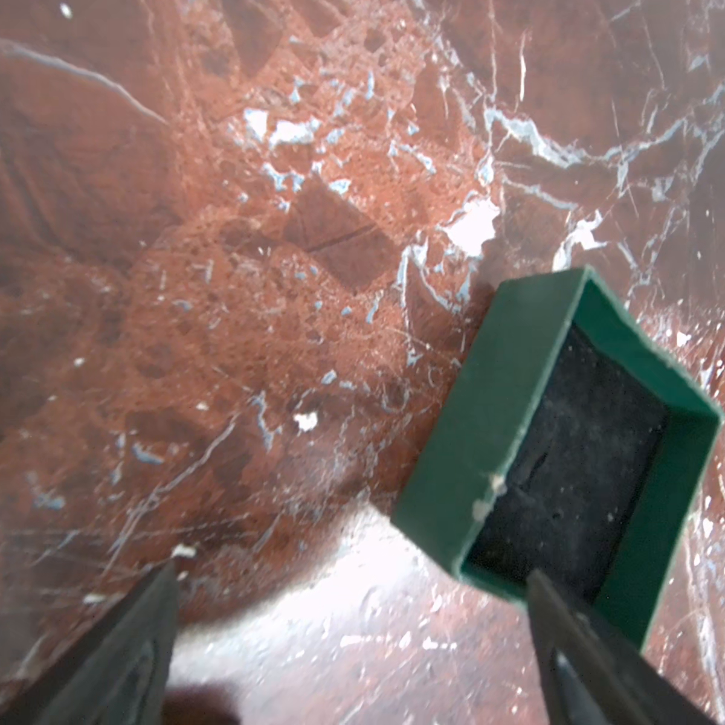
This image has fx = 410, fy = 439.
How much reach is still needed along the approach axis to get level with the open box at <557, 440> in inches?
1.5 inches.

teleop check: sideways distance from claw to the open box at <557, 440> in inches?
2.4 inches right.

As viewed from the wrist camera, by how much is the open box at <557, 440> above or below the gripper's line in inches?
0.4 inches up.

